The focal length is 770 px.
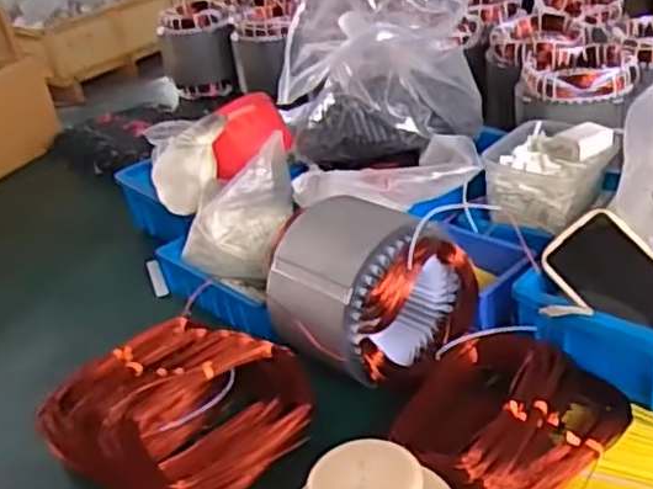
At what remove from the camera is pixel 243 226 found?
0.857 m

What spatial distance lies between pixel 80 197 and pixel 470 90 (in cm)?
83.5

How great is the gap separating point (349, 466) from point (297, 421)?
0.692 ft

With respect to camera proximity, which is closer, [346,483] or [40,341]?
[346,483]

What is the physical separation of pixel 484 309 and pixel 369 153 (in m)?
0.276

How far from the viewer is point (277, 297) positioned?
2.277ft

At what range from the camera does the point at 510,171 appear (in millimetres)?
851

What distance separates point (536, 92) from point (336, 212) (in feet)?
1.299

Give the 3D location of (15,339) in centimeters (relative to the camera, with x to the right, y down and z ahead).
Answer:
(-41.4, 12.7, 104.8)

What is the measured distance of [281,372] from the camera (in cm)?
72.5

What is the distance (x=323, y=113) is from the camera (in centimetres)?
94.9

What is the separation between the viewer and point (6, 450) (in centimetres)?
86.9

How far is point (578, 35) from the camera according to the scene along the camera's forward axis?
1105 millimetres

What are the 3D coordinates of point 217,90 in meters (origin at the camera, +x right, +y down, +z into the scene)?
(-0.234, -0.331, 1.689)

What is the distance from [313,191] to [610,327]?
0.352 meters

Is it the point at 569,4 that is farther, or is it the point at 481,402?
the point at 569,4

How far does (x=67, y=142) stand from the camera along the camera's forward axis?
144.1 cm

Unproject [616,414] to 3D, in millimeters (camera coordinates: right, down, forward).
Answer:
(241, 141, 626)

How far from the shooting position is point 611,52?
40.35 inches

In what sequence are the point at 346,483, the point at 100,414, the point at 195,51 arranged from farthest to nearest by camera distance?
1. the point at 195,51
2. the point at 100,414
3. the point at 346,483

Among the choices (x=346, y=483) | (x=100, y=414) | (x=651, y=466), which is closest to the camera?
(x=346, y=483)

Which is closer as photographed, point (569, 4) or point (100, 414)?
point (100, 414)

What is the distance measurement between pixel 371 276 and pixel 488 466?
0.179m
